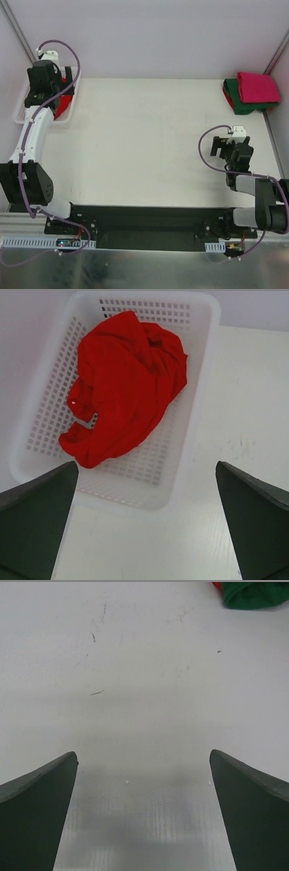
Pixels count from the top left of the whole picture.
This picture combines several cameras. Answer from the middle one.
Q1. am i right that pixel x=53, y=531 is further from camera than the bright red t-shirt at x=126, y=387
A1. No

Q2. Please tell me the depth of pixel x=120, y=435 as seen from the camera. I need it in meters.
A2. It's 0.394 meters away.

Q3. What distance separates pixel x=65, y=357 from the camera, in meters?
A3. Approximately 0.429 meters.

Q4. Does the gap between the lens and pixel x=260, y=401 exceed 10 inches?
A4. Yes

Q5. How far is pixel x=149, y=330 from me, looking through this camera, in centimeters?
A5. Roughly 42.1 centimeters from the viewpoint.

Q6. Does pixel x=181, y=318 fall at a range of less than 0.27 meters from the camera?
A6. No

